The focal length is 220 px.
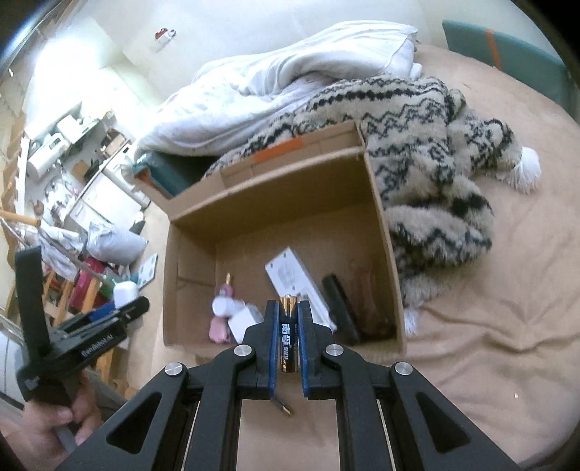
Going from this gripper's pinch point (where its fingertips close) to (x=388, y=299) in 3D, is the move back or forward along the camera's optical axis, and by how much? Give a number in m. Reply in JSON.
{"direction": "forward", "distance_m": 0.103}

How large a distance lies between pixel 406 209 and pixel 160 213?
239.2 centimetres

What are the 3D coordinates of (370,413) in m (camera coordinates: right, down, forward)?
(0.022, 0.044, 0.046)

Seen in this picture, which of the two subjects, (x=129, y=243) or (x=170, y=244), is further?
(x=129, y=243)

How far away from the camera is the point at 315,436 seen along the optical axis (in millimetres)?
192

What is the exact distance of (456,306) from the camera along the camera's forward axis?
0.655 feet

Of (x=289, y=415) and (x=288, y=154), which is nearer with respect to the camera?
(x=289, y=415)

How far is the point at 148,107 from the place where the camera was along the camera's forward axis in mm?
2486

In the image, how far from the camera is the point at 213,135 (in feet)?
1.720

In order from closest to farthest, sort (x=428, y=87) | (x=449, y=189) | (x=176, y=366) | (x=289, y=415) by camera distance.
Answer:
(x=176, y=366)
(x=449, y=189)
(x=289, y=415)
(x=428, y=87)

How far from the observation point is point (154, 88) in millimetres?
2393

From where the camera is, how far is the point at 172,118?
48.1 centimetres

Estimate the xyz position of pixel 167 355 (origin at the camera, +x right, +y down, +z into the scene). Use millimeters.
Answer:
(-233, 201, 352)

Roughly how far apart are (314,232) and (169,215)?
0.726ft

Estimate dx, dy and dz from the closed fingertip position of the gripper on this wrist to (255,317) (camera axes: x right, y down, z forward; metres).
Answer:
(-0.046, 0.054, 0.163)

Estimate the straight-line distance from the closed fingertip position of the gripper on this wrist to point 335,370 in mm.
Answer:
61

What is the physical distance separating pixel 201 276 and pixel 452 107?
21.61 inches

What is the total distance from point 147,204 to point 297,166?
9.774 feet

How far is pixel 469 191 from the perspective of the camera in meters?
0.182

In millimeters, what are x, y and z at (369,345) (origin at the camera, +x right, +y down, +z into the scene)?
(82, 95, 203)

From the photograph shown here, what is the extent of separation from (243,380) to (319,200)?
24.3 centimetres

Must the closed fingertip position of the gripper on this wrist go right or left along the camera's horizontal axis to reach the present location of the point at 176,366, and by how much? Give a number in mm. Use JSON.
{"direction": "left", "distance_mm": 41}

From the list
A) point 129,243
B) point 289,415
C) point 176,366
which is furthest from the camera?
point 129,243

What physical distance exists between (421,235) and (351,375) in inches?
7.75

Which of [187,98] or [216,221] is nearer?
[216,221]

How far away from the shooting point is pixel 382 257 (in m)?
0.254

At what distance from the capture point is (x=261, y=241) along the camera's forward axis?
1.130 ft
